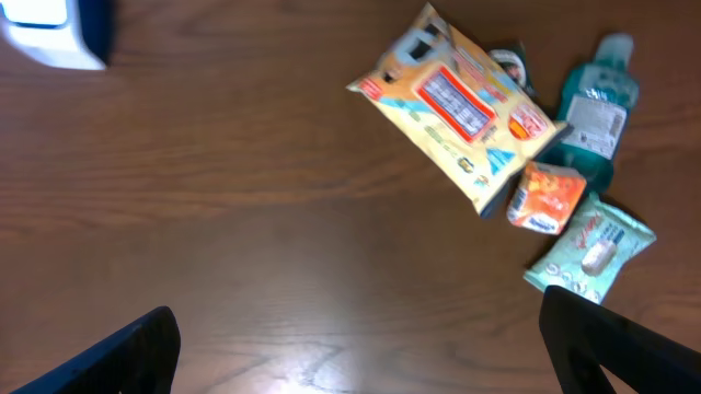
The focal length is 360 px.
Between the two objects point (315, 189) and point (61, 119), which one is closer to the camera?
point (315, 189)

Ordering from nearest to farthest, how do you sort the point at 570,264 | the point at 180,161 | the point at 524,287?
the point at 570,264 → the point at 524,287 → the point at 180,161

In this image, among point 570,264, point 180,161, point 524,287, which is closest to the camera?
point 570,264

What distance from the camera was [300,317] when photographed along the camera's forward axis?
1.419 feet

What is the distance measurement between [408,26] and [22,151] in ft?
1.76

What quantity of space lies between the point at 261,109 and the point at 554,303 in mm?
422

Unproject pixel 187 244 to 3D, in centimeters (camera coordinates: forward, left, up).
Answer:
(44.9, 20.2, -6.2)

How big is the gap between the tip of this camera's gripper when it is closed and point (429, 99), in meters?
0.34

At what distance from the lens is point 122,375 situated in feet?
0.24

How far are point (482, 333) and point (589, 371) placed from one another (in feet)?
1.21

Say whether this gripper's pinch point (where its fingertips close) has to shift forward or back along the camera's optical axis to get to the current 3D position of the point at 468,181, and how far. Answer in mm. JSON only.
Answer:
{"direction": "forward", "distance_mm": 300}

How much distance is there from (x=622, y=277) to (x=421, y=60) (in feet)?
1.12

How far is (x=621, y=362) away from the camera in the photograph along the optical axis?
0.221ft

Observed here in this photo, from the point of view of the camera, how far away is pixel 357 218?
43.5cm

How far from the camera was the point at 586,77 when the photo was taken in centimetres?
39.3

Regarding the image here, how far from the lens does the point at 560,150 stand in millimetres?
388

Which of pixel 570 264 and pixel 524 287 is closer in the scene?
pixel 570 264

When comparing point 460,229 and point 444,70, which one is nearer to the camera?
point 444,70

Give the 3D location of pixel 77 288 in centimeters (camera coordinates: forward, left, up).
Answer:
(45.6, 35.0, -12.0)

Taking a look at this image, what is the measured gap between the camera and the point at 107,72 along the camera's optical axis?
0.47 m

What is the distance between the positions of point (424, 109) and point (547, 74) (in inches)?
6.64

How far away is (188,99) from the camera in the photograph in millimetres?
461

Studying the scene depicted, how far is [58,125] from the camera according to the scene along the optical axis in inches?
18.60

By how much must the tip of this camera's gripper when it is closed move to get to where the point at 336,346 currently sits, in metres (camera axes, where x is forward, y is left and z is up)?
(0.332, 0.012, -0.147)

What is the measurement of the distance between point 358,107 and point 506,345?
0.33 meters

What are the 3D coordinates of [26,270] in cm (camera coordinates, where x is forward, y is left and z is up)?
(46.3, 42.1, -9.9)

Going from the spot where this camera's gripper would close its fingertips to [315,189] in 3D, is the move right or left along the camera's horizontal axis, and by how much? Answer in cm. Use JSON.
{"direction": "left", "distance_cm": 3.9}
